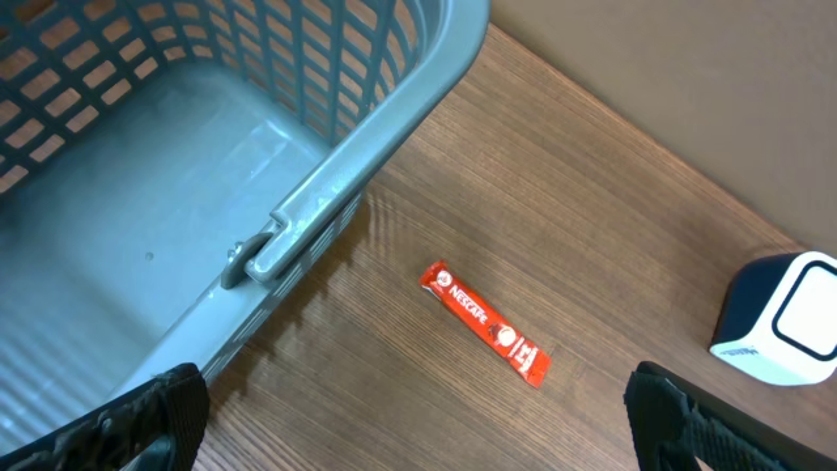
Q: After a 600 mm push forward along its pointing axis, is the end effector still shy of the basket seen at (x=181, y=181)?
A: Nope
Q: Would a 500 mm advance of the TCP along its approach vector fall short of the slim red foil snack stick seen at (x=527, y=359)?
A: Nope
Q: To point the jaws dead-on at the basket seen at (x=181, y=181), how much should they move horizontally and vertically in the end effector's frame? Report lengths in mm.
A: left 219, down 52
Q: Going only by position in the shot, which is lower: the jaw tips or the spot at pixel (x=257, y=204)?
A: The jaw tips
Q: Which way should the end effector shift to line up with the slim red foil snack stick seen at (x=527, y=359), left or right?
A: right
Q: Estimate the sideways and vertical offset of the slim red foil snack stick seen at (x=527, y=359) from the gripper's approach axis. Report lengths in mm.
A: right 106, down 219
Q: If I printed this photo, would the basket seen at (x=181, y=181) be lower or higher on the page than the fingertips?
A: Higher
